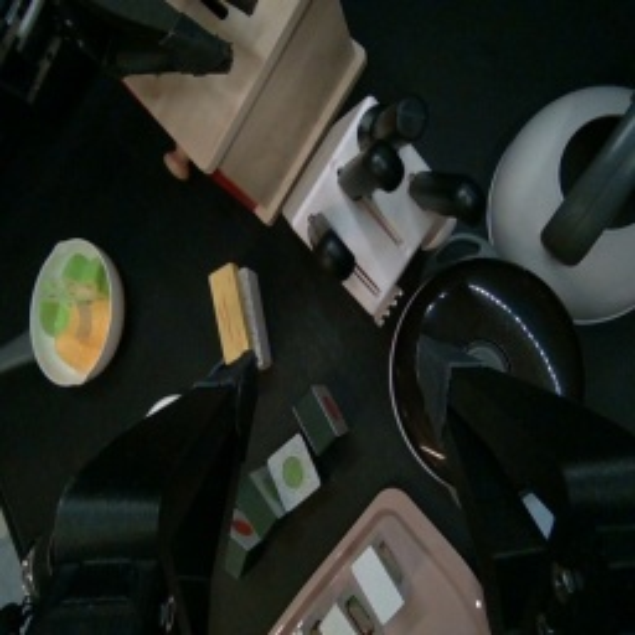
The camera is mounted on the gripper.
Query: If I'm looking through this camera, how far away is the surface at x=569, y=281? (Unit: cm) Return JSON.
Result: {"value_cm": 26}
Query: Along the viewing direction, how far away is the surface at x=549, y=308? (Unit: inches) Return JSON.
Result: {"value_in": 10}
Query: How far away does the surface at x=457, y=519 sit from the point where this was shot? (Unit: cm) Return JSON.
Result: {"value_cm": 29}
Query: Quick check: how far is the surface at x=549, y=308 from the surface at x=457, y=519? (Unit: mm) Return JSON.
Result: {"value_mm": 132}
